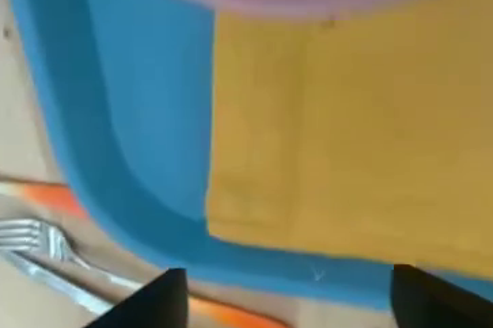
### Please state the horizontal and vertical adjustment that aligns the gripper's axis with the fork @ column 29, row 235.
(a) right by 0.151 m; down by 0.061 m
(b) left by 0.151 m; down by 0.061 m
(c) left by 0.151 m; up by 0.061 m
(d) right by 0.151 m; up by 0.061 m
b

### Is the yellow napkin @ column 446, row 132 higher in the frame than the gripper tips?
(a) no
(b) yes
b

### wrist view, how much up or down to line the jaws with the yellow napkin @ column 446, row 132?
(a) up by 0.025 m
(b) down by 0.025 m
a

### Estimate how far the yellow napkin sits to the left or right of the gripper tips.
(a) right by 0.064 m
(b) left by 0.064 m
a

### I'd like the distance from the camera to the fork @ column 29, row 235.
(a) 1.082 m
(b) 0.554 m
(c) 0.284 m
c

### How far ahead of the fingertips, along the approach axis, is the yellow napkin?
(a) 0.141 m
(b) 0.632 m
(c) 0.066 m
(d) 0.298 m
c

